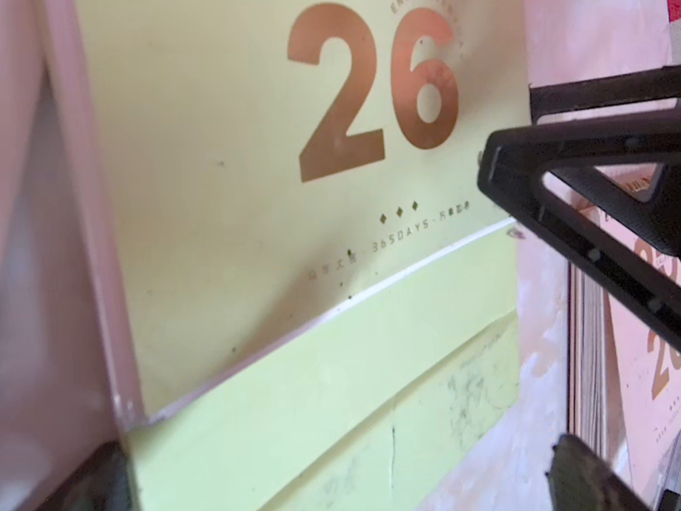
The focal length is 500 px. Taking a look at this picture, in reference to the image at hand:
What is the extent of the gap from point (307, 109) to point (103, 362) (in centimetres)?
6.3

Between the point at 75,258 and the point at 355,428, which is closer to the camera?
the point at 75,258

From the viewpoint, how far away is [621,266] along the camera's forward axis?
0.114m

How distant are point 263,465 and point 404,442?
57 mm

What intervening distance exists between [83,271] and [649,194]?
0.159 metres

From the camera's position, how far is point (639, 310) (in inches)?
4.50

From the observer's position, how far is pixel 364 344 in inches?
5.82

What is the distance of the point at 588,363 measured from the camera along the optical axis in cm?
25.6

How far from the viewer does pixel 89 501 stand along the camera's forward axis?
0.284 ft

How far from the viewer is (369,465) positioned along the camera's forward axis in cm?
15.8

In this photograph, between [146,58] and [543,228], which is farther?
[543,228]

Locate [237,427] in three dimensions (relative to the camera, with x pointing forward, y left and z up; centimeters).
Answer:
(12.1, 2.4, -3.6)

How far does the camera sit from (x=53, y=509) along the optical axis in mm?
81

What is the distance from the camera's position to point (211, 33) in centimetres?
8.8

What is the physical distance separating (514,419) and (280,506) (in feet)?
0.418

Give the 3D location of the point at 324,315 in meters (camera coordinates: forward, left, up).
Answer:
(0.123, 0.004, -0.013)

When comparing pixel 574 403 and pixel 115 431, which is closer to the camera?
pixel 115 431

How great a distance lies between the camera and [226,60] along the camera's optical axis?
9.2 cm

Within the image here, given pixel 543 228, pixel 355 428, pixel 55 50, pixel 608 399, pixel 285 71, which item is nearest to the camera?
pixel 55 50

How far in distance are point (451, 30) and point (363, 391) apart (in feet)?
0.332

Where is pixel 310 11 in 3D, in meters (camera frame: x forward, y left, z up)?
(0.103, 0.007, 0.050)

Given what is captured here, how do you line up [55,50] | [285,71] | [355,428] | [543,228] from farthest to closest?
[355,428] → [543,228] → [285,71] → [55,50]
